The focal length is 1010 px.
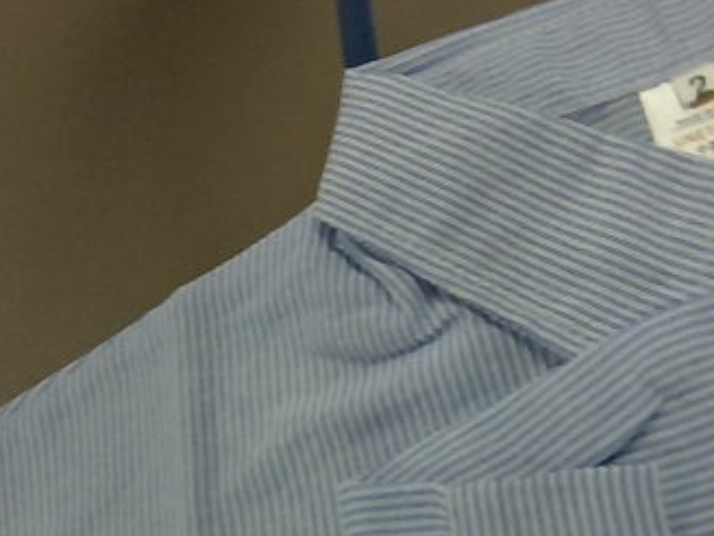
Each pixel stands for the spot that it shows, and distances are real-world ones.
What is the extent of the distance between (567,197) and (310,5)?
108 mm

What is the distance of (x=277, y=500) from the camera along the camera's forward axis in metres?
0.24

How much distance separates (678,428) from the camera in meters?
0.20

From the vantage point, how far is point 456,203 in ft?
0.79

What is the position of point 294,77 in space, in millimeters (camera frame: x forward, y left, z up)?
(290, 17, 53)

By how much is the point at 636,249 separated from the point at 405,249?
55 millimetres

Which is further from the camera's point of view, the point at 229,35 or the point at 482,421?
the point at 229,35

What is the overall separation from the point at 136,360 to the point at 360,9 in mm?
116

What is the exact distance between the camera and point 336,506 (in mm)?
229

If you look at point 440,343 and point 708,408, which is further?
point 440,343

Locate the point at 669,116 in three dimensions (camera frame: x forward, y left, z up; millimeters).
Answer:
(235, -73, 35)

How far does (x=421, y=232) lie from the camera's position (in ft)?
0.79

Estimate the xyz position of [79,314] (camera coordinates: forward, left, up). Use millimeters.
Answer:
(287, 78, -13)

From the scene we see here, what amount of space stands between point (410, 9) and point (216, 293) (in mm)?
94

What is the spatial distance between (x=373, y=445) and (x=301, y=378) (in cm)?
2.8

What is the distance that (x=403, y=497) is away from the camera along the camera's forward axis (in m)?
0.22

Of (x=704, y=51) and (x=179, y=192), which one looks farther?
(x=179, y=192)

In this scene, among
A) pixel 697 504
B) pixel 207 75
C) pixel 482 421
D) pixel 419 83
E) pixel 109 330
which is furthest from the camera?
pixel 207 75

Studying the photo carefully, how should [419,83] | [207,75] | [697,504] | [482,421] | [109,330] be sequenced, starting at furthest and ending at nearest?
[207,75] > [109,330] > [419,83] > [482,421] > [697,504]

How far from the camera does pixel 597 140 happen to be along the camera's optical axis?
233mm

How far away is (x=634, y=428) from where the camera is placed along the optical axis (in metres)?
0.20

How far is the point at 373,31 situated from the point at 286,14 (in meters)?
0.03

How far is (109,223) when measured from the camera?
29.6cm
